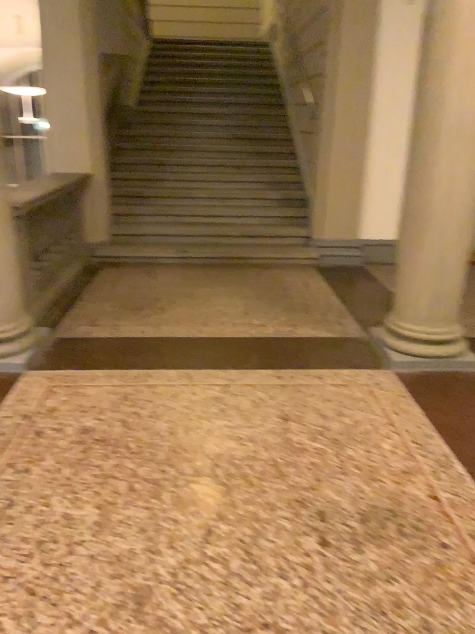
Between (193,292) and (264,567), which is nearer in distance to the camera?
(264,567)

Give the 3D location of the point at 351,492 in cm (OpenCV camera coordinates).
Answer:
(46, 73, 211)

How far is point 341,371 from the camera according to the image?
123 inches

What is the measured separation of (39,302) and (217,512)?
2363 mm

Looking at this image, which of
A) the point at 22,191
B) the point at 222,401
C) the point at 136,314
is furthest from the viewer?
the point at 22,191

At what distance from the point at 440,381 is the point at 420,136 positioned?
1.39m

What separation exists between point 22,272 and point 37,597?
2844mm

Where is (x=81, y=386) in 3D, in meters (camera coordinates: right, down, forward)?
(-0.84, 0.41, 2.87)

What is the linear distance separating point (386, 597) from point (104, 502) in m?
1.05

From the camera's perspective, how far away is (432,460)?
2.32 m

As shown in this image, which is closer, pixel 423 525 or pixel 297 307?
pixel 423 525

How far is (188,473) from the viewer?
2.19m

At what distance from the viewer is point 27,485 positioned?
6.89ft

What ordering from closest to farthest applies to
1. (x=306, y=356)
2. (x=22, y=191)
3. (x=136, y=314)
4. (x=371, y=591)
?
1. (x=371, y=591)
2. (x=306, y=356)
3. (x=136, y=314)
4. (x=22, y=191)

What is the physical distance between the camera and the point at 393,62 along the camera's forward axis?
2914mm

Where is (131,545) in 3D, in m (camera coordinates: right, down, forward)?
(-0.36, 0.81, 1.82)

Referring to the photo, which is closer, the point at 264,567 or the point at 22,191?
the point at 264,567

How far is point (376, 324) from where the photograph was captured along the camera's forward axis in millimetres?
3732

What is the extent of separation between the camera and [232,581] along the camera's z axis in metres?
1.69

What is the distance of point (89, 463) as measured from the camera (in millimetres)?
2236

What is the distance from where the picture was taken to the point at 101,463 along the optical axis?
2.24 meters

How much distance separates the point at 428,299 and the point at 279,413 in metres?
1.23

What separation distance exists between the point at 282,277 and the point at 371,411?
2.35 meters
